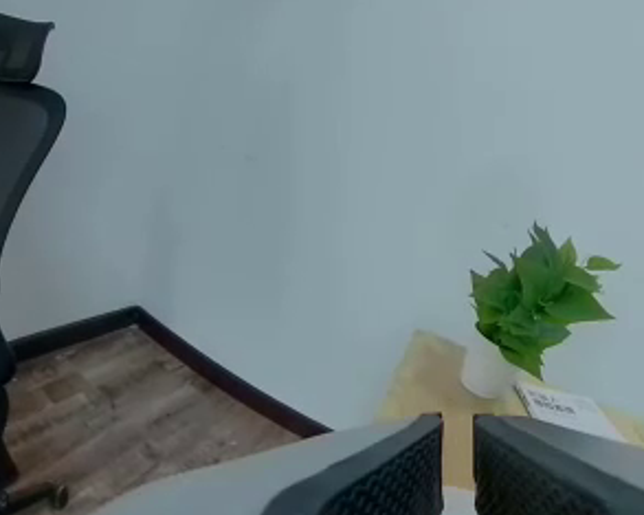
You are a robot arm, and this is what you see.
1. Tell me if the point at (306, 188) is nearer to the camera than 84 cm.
no
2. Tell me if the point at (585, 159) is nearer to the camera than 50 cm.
no
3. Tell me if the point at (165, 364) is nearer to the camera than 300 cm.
yes
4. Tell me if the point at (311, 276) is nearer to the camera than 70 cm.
no
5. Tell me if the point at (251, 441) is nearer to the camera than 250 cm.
yes
